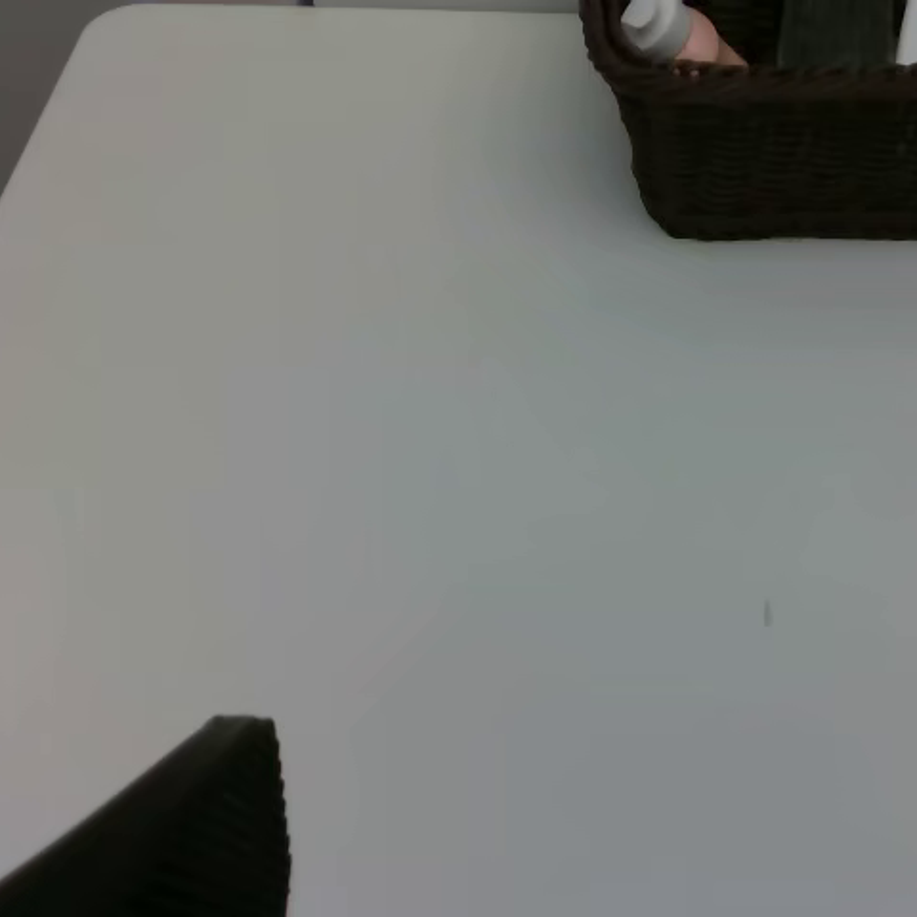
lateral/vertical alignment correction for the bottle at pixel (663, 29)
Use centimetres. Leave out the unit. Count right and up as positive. 2.1, 5.5
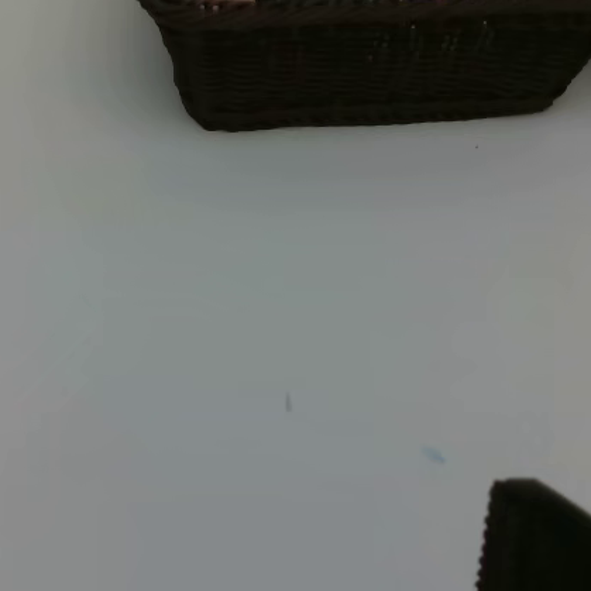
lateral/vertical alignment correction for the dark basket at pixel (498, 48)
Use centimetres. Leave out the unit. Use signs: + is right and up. 15.6, 2.1
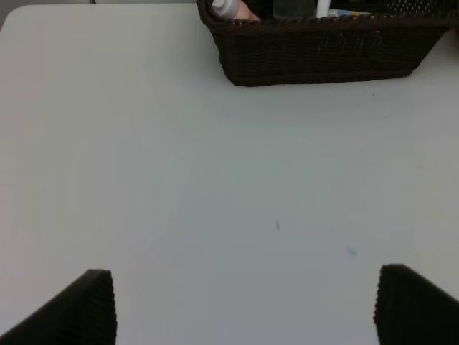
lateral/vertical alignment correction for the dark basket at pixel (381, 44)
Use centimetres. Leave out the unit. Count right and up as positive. 15.2, 2.1
